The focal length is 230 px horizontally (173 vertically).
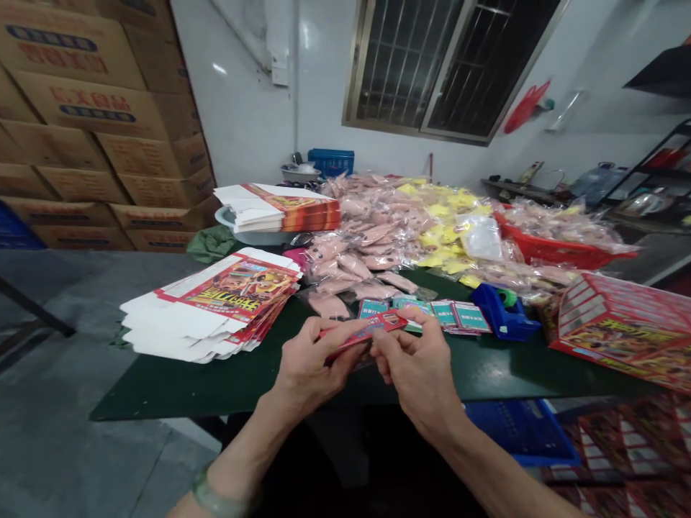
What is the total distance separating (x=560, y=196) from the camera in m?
1.75

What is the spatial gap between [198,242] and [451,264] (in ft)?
4.83

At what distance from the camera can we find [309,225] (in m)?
0.58

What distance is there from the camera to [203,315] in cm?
29.8

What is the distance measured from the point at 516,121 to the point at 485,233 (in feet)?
6.92

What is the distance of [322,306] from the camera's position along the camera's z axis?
426mm

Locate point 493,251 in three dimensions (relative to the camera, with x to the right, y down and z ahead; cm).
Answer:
(41.2, -2.8, 61.9)

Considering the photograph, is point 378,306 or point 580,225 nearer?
point 378,306

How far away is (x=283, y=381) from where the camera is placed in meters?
0.21

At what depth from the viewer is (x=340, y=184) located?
3.263ft

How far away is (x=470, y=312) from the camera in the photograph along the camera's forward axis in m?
0.47

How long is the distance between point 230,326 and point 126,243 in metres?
2.31

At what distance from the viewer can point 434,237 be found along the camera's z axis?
2.219 feet

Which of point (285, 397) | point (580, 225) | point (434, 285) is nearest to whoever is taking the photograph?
point (285, 397)

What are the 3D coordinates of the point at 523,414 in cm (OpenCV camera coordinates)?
(65.3, 75.8, 80.7)

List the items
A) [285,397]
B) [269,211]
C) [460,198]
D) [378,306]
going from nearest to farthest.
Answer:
1. [285,397]
2. [378,306]
3. [269,211]
4. [460,198]

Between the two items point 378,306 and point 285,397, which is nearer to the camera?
point 285,397

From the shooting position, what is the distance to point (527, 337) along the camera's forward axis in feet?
1.38

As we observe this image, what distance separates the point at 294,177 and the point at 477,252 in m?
1.09

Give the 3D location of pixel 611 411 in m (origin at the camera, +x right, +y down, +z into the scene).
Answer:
(0.737, 0.561, 0.599)

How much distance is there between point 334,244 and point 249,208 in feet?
0.76

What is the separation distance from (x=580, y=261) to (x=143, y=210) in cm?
221.3

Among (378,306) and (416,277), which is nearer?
(378,306)
